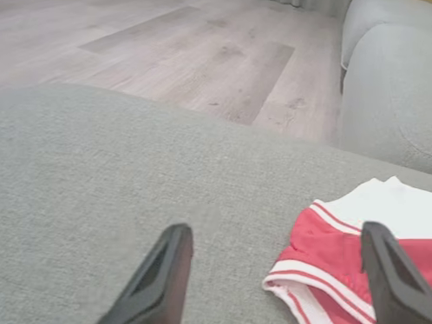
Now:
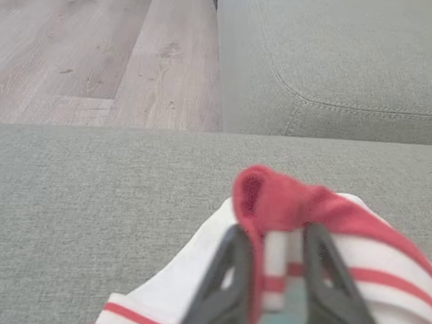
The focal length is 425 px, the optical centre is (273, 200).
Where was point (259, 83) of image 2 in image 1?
[383, 134]
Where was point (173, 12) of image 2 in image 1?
[304, 73]
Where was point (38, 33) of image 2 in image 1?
[196, 71]
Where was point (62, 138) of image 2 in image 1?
[266, 132]
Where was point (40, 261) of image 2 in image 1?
[269, 183]
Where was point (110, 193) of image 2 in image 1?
[300, 163]
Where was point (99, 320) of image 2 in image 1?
[309, 208]
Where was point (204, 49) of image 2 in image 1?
[325, 108]
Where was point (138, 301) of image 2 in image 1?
[326, 208]
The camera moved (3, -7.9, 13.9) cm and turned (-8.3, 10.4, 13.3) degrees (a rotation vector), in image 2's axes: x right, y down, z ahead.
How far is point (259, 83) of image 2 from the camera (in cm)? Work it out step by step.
Same point in image 1: (383, 134)
Lens distortion: small
Without the rotation = (383, 134) rotated by (8.3, -10.4, -13.3) degrees = (281, 57)
Disparity in y = 57 − 83 = -26 px
Pixels from centre = 57 − 200 = -143 px
Depth = (focal length × move down − pixels from centre × move ahead) ÷ disparity = (425 × (-7.9) − (-143) × 13.9) ÷ (-26) = (-3357.5 − (-1987.7)) ÷ (-26) = -1369.8 ÷ (-26) = 52.7 cm
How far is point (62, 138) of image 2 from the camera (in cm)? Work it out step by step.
Same point in image 1: (266, 132)
Lens distortion: small
Without the rotation = (266, 132) rotated by (8.3, -10.4, -13.3) degrees = (163, 78)
Disparity in x = 163 − 62 = 101 px
Pixels from centre = 163 − 273 = -110 px
Depth = (focal length × move right − pixels from centre × move ahead) ÷ disparity = (425 × 3 − (-110) × 13.9) ÷ 101 = (1275 − (-1529)) ÷ 101 = 2804 ÷ 101 = 27.8 cm
